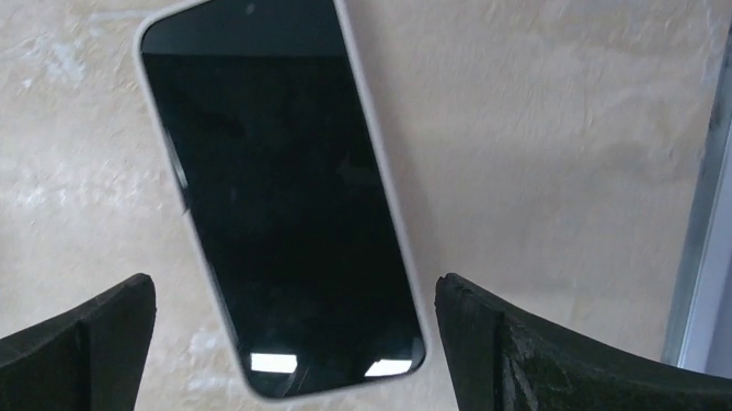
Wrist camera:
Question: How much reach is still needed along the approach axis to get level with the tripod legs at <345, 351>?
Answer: This photo doesn't show any tripod legs.

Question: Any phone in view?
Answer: yep

